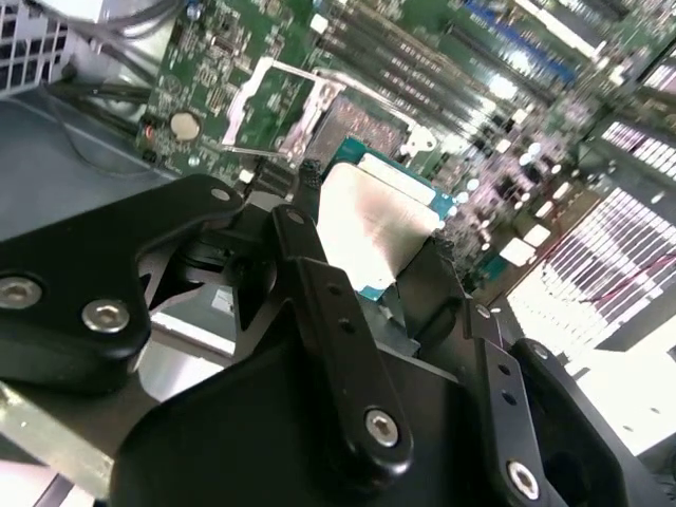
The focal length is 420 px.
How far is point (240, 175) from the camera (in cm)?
30.5
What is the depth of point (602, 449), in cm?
8.3
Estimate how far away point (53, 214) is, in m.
0.25
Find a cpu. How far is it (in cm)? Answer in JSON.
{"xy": [370, 221], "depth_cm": 14.4}
